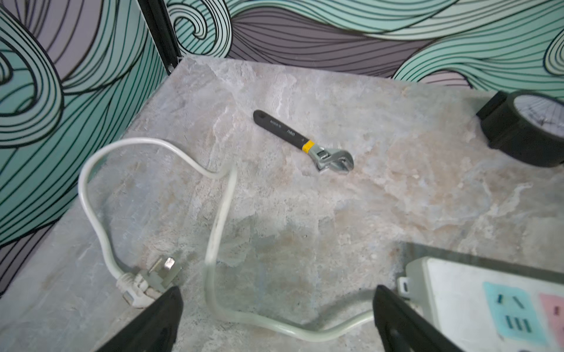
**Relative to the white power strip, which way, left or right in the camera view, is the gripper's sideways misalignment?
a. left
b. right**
a. left

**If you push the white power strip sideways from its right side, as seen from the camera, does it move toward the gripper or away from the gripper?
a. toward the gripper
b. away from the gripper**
a. toward the gripper

